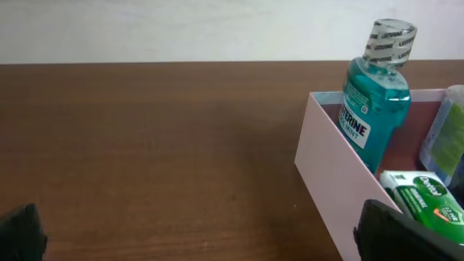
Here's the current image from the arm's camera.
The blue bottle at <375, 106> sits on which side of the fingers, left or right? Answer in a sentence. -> To grasp the blue bottle at <375, 106>, the jaws have to slide right.
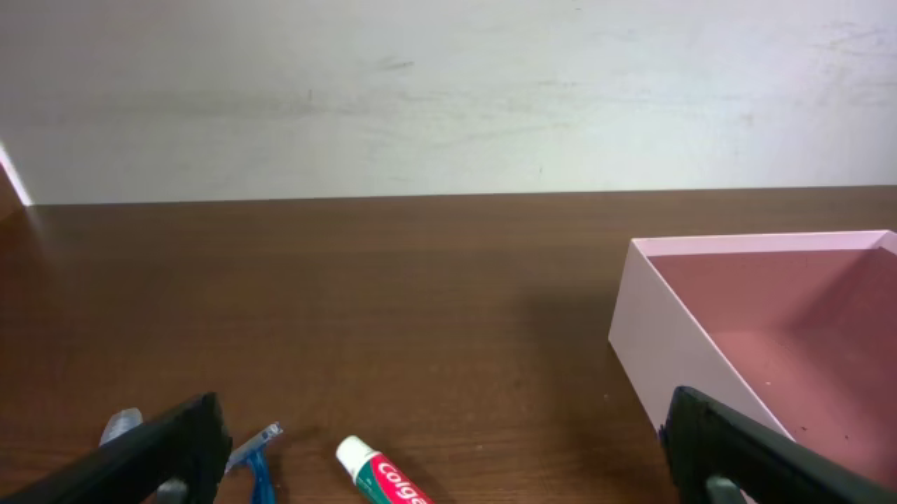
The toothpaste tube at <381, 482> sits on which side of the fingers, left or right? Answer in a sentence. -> To grasp the toothpaste tube at <381, 482>, the jaws have to slide left.
